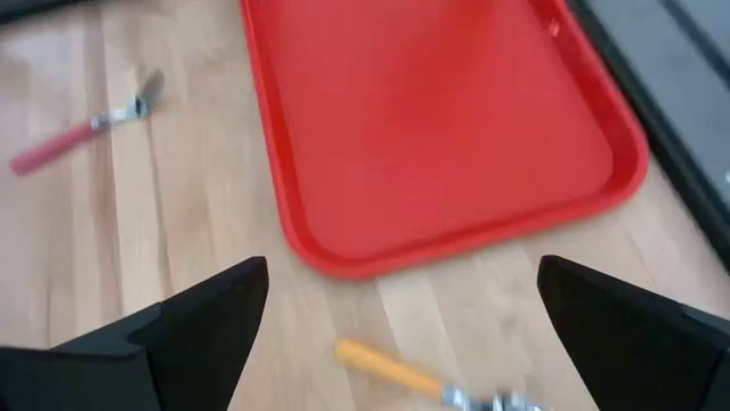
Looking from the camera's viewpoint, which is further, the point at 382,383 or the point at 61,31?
the point at 61,31

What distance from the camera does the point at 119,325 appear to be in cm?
6.5

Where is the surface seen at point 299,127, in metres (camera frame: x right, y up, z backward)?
(-0.071, 0.087, -0.400)

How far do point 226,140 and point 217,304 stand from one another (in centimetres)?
35.8

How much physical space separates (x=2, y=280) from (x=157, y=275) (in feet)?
0.524

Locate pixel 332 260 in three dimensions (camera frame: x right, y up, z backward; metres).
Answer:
(-0.030, -0.049, -0.342)

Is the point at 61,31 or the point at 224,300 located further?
the point at 61,31

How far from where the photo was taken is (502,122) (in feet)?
1.277

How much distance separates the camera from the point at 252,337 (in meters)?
0.096

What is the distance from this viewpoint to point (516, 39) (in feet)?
1.393

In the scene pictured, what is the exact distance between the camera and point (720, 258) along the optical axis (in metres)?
0.331

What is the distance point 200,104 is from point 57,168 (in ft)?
0.556

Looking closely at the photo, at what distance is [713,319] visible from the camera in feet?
0.219

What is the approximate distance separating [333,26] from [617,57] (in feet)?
1.046

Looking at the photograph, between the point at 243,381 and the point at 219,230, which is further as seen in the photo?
the point at 219,230

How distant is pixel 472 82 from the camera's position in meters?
0.408

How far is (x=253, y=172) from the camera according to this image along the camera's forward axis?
38.7cm
